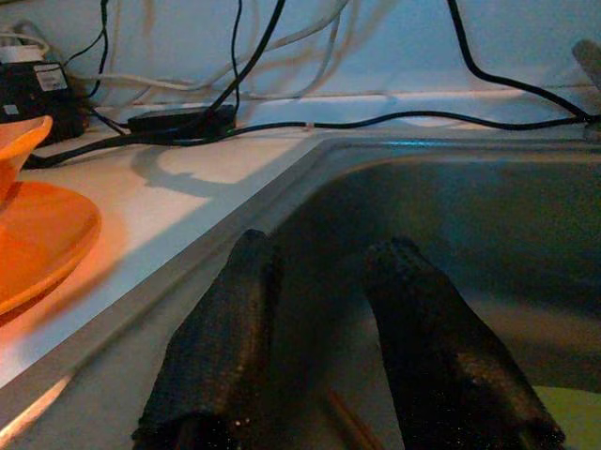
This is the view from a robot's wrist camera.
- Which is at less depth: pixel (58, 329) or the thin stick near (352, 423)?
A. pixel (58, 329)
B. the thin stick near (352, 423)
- A
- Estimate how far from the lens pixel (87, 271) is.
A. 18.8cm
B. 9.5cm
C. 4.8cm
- A
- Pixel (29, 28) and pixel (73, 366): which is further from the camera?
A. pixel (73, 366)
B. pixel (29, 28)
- B
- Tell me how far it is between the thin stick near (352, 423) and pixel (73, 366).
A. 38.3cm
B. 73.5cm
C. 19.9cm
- C
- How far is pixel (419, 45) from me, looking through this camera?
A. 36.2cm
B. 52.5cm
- A
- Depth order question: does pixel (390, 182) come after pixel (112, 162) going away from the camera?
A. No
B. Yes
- A
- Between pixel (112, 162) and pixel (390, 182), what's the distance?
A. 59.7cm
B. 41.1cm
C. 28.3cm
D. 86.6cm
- C
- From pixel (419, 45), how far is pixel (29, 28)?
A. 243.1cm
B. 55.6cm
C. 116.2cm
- B
